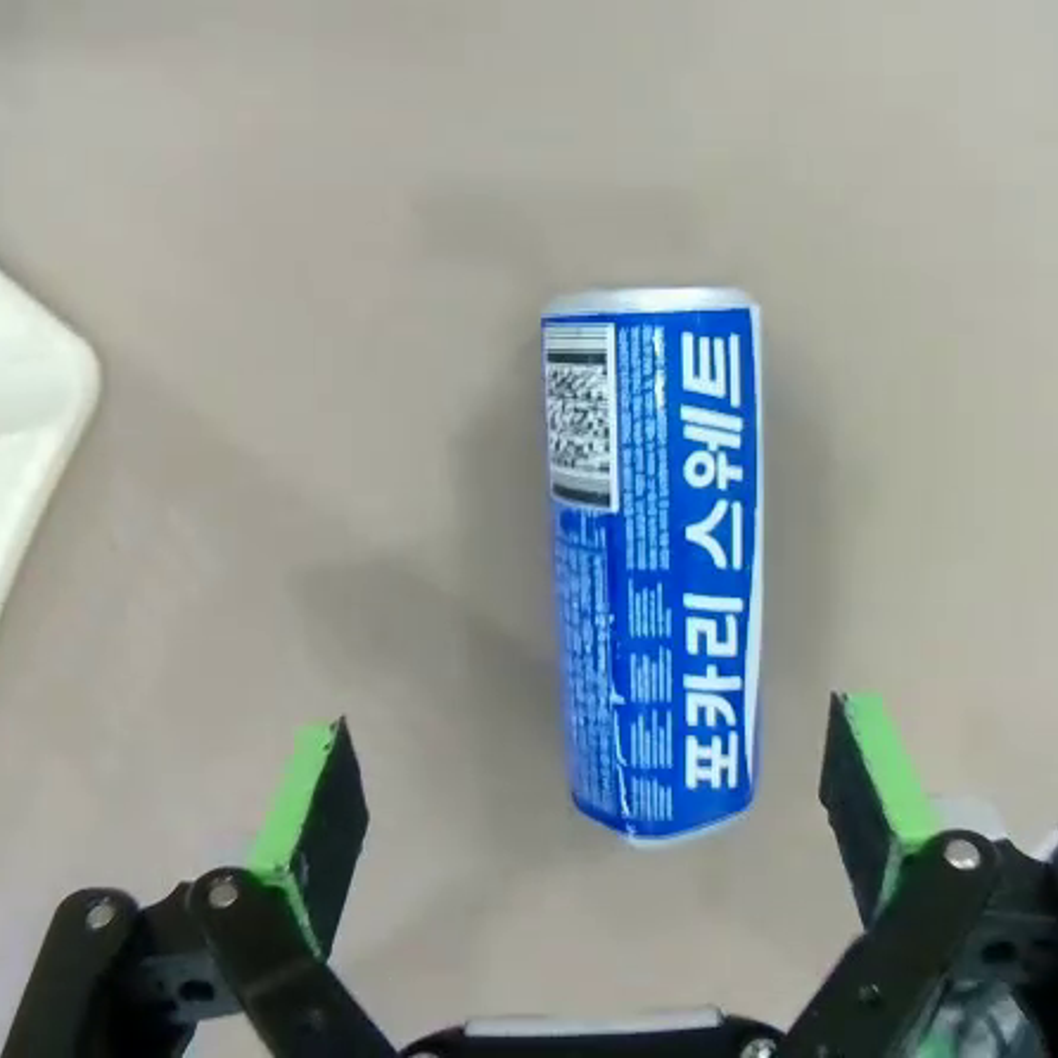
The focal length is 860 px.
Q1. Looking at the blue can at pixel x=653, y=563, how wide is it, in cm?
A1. 4.9

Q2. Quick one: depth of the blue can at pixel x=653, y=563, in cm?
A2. 18.5

